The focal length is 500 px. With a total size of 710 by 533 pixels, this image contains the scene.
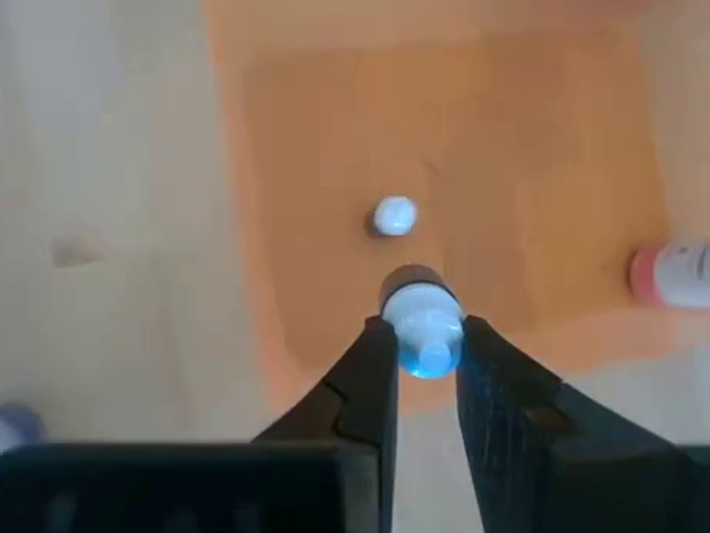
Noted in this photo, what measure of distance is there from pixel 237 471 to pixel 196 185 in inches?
9.09

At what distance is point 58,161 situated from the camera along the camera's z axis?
23.9cm

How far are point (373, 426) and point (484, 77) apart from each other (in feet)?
0.845

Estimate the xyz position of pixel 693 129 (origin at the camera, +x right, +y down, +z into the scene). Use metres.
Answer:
(0.209, -0.085, 0.298)

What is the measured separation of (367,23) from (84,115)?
5.93 inches

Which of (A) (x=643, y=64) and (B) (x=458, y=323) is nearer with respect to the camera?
(B) (x=458, y=323)

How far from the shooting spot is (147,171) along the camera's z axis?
246 mm

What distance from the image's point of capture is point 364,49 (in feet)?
0.873

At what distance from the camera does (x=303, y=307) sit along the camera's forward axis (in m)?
0.254

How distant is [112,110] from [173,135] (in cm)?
3.0

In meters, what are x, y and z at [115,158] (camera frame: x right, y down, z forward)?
(-0.116, -0.053, 0.243)

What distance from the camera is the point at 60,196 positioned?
23.9 centimetres

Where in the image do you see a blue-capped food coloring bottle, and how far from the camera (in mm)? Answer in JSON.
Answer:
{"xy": [422, 321], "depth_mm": 102}

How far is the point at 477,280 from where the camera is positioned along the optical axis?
0.270 metres

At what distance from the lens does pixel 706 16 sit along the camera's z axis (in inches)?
11.92

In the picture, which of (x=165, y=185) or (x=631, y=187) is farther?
(x=631, y=187)

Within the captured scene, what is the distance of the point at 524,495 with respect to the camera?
6.5 cm

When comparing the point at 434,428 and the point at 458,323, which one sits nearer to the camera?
the point at 458,323
